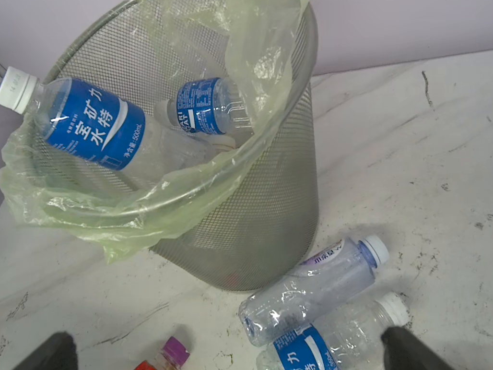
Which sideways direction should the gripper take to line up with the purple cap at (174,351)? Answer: left
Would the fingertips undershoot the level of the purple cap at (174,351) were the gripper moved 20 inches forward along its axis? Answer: nope
